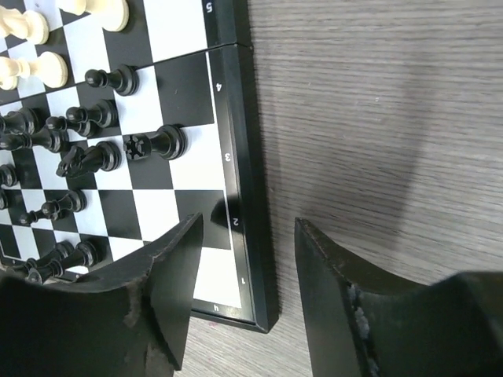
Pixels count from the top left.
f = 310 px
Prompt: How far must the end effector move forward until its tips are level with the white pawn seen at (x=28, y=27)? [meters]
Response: 0.097 m

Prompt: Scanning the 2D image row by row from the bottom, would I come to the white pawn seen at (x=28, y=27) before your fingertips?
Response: no

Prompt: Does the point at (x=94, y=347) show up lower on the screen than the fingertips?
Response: yes

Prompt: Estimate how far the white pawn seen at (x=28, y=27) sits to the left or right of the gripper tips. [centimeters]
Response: left by 12.4 cm

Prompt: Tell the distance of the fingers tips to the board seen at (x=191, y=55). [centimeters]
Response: 8.3 cm

